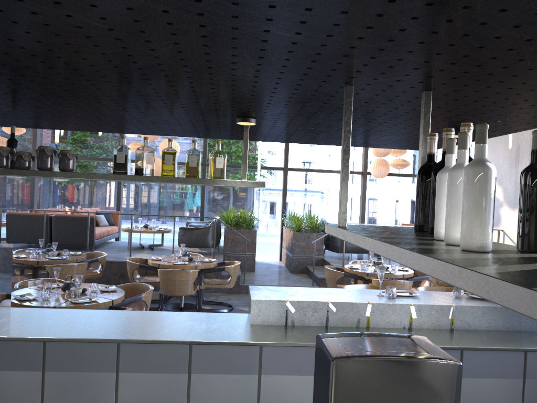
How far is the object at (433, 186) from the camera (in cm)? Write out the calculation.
Opposite edges: (451, 128), (428, 233)
Real size ≈ 38.4 cm
Size in pixels = √((451 - 428)² + (233 - 128)²) = 107 px
Focal length ≈ 470 px
Depth = focal length · real size / size in pixels = 470 · 38.4 / 107 = 168.7 cm
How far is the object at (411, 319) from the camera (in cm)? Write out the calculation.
Opposite edges: (412, 303), (410, 332)
Real size ≈ 21.3 cm
Size in pixels = √((412 - 410)² + (332 - 303)²) = 29 px
Depth = focal length · real size / size in pixels = 470 · 21.3 / 29 = 345.2 cm
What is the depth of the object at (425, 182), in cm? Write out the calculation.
Opposite edges: (432, 132), (418, 231)
Real size ≈ 38.3 cm
Size in pixels = √((432 - 418)² + (231 - 132)²) = 100 px
Depth = focal length · real size / size in pixels = 470 · 38.3 / 100 = 180.0 cm
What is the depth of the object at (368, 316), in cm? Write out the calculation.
Opposite edges: (369, 301), (367, 331)
Real size ≈ 21.8 cm
Size in pixels = √((369 - 367)² + (331 - 301)²) = 30 px
Depth = focal length · real size / size in pixels = 470 · 21.8 / 30 = 341.5 cm
